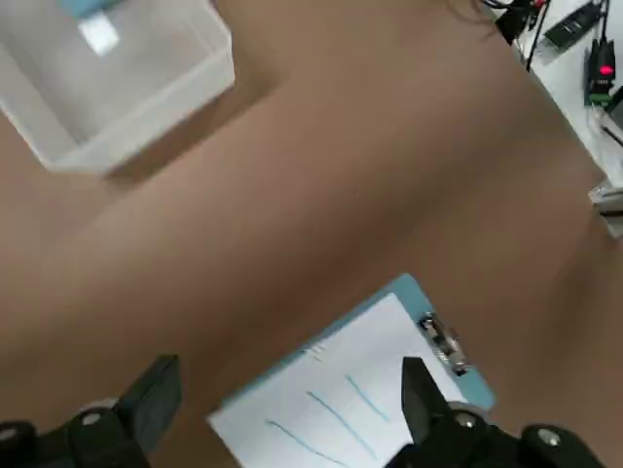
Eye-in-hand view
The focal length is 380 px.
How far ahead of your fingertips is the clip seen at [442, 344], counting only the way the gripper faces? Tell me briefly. Roughly 0.347 m ahead of the tips.
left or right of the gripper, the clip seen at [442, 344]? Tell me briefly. Right, I think.
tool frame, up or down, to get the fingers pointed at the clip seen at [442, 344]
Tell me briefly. Shift down.
